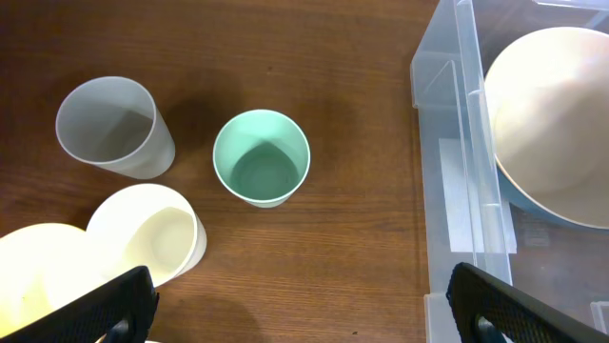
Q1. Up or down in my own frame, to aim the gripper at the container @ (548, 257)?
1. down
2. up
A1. 1

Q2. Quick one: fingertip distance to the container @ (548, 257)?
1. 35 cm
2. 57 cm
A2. 1

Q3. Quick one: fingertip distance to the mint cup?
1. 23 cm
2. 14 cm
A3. 1

